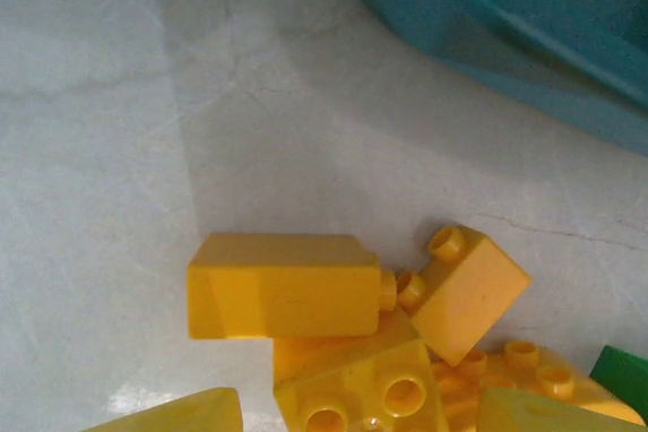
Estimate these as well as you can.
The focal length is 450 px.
Input: For an arm entering from the left edge of the camera's view, which of the yellow lego at column 257, row 286 or the yellow-orange lego at column 357, row 399 is first in line?
(1) the yellow-orange lego (2) the yellow lego
Output: 2
Input: Rotate the picture 90 degrees clockwise. Does the yellow lego at column 257, row 286 end up below or above the yellow-orange lego at column 357, row 399?
(1) below (2) above
Output: 2
